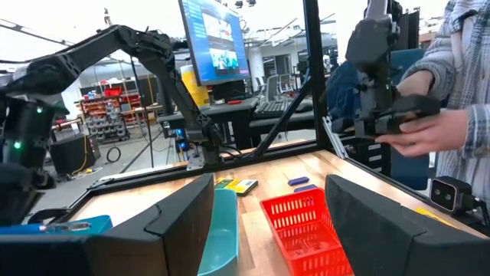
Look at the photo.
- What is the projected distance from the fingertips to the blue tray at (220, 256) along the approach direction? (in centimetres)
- 19.0 cm
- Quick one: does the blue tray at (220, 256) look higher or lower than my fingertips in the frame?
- lower
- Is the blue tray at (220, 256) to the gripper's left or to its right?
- left
